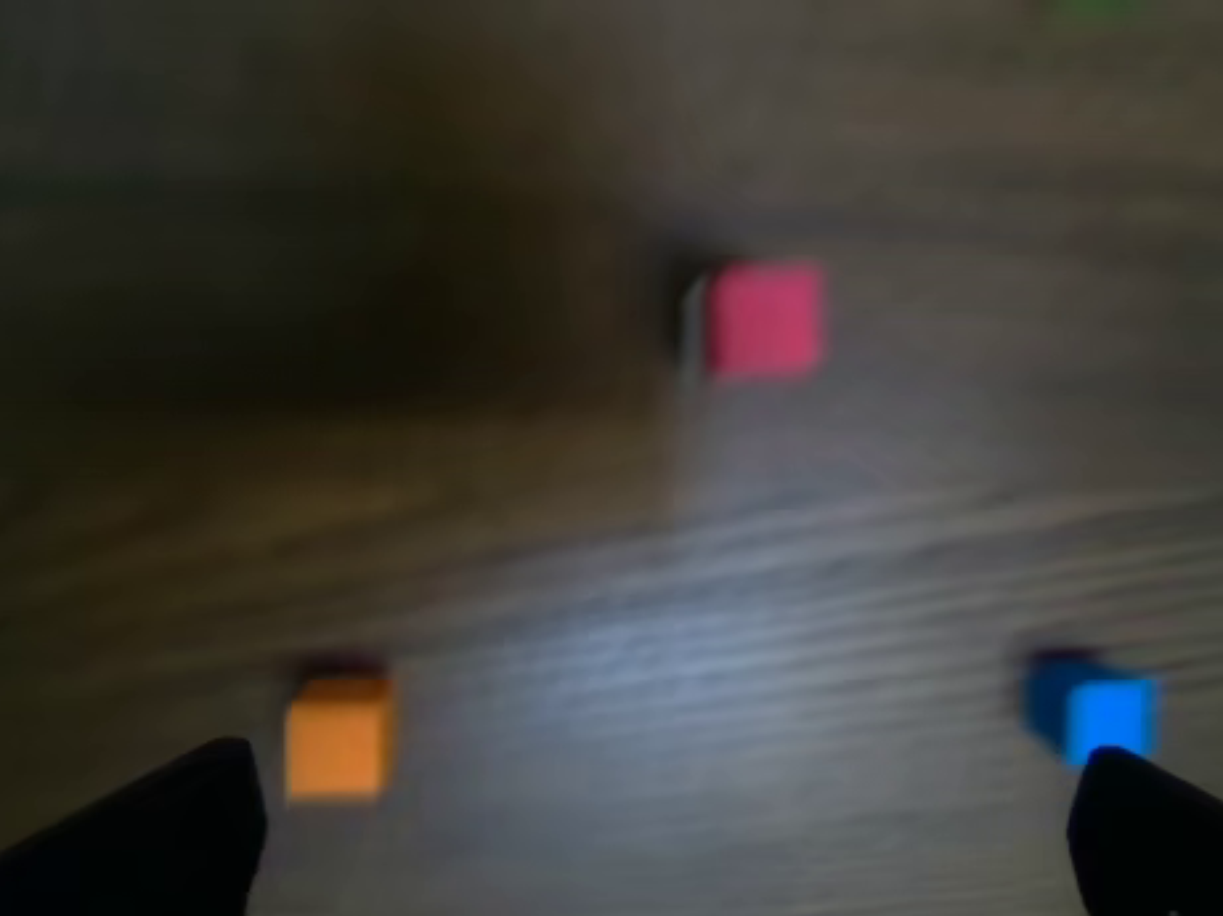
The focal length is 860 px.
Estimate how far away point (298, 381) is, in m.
0.261
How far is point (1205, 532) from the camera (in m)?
0.304
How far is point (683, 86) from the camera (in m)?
0.270
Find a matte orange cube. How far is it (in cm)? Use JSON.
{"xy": [340, 718], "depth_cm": 24.8}
